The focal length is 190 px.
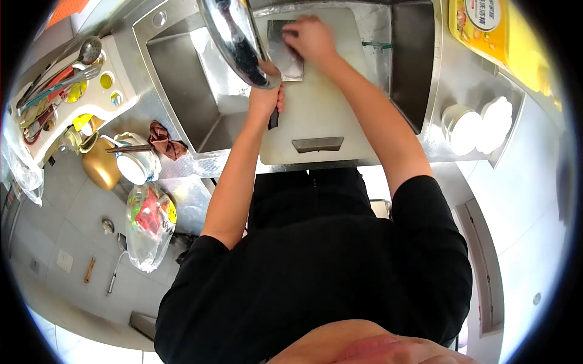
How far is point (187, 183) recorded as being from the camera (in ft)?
2.016

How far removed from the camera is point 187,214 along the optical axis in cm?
78.9

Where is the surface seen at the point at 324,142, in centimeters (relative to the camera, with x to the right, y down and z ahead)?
(9.6, -8.6, 44.1)

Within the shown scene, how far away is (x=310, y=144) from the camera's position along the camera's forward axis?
0.448 metres

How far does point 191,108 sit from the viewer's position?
1.547 ft

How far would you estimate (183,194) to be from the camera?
2.212 ft

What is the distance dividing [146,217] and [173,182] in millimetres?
180

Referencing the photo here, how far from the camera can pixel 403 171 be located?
26.7 centimetres

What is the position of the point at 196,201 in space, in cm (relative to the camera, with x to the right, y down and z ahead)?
(-35.9, 9.3, 69.6)

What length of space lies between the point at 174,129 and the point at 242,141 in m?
0.250

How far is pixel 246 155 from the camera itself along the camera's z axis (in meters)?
0.362

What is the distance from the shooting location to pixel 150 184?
606 millimetres

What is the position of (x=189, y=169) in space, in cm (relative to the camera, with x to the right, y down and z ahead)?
(-31.6, -2.8, 56.4)

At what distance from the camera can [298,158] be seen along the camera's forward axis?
459mm
